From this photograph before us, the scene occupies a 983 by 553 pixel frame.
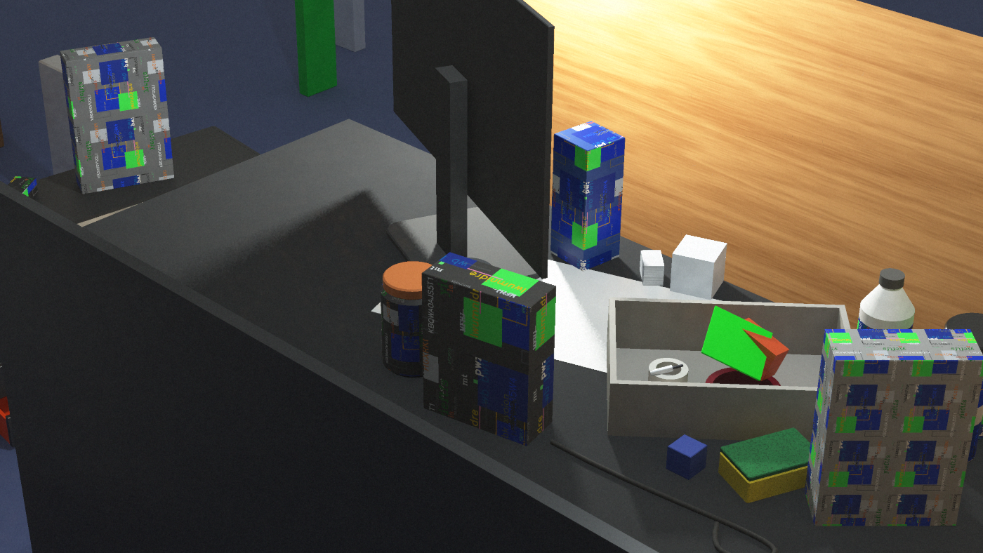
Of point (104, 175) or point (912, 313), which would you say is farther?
point (104, 175)

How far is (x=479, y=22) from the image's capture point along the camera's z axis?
2.176m

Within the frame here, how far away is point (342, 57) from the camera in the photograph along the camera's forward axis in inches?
209.64

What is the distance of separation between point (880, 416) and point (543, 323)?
397 mm

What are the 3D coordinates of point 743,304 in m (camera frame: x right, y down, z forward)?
(0.322, 0.036, 2.152)

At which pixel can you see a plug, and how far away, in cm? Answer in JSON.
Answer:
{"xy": [664, 370], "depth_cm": 209.9}

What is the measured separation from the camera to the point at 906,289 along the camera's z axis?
2.587m

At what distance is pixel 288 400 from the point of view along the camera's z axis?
6.430 ft

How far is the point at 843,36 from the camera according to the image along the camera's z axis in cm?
250.0

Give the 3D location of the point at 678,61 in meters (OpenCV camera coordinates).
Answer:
(0.303, -0.349, 2.739)

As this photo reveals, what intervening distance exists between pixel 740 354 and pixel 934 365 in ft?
1.055

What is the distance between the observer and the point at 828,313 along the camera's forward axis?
7.057 feet

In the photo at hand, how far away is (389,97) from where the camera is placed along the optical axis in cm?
506.0

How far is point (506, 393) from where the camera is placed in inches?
78.35

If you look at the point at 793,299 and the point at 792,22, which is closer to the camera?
the point at 792,22

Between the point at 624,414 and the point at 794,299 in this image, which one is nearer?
the point at 624,414

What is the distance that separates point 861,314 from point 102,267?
0.956m

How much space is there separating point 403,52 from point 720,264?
1.867 feet
